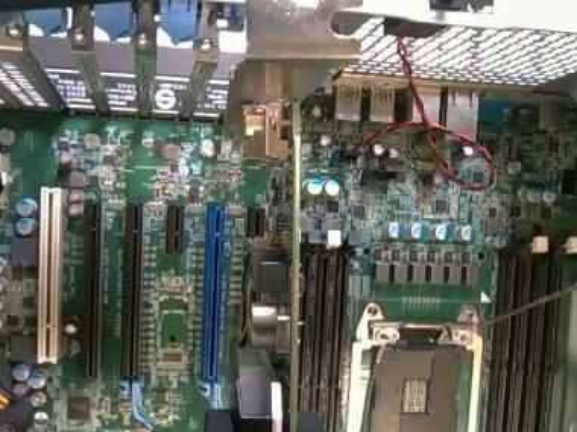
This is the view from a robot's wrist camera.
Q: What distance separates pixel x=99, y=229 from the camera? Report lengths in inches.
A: 11.3
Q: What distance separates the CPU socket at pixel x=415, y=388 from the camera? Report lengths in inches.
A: 13.1
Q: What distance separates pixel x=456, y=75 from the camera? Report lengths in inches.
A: 11.4
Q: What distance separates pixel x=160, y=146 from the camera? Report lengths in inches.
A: 11.9
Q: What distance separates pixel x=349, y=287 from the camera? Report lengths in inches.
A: 12.8
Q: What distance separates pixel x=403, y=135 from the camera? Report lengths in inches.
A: 13.1
